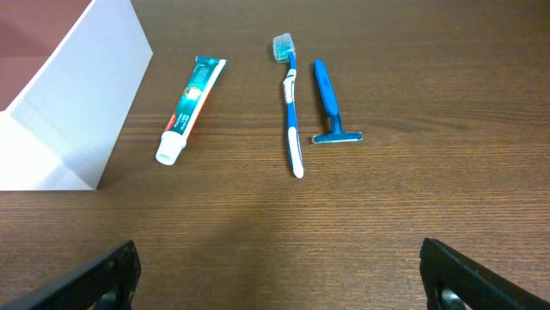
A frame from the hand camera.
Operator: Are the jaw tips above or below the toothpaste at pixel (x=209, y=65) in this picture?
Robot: below
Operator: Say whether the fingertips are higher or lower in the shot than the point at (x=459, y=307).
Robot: higher
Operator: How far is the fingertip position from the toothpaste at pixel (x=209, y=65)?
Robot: roughly 262 mm
